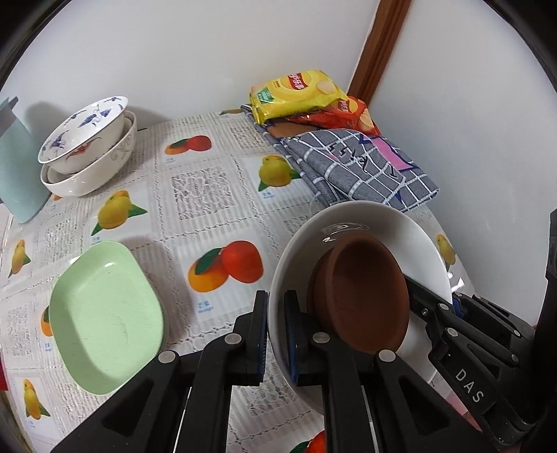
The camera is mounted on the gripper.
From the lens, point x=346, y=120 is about 37.3 cm away.
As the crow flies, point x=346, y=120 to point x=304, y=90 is 11.0 cm.
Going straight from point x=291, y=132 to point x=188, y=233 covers 27.2 cm.
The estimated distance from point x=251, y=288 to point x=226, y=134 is 28.7 cm.
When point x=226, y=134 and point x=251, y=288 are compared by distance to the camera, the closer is point x=251, y=288.
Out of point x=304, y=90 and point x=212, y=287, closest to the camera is point x=212, y=287.
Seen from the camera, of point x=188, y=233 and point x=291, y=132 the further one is point x=291, y=132.
